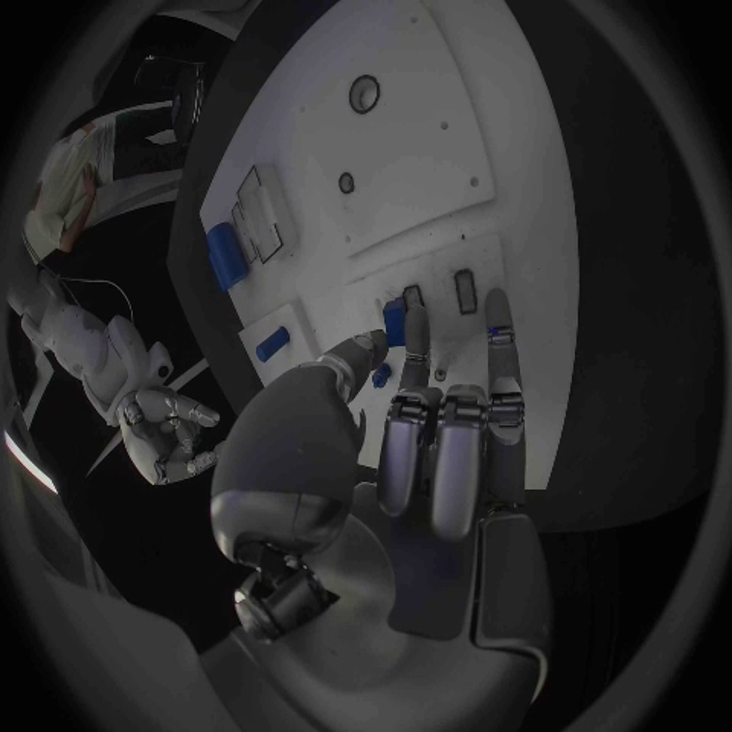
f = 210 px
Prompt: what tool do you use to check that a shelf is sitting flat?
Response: a spirit level

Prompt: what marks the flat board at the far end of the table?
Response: round holes with dark rims

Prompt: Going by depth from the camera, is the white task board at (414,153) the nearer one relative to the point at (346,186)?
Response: yes

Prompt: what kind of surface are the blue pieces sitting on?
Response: they're on a pale table with flat light-coloured boards on it.

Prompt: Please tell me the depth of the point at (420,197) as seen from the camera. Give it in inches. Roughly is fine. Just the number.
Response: 4

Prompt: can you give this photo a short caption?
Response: a robot hand reaches for a small blue piece on a pale work table.

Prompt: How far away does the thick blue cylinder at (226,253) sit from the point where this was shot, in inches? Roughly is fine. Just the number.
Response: 8

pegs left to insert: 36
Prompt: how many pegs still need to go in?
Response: 36 pegs

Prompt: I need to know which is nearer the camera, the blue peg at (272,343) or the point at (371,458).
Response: blue peg at (272,343)

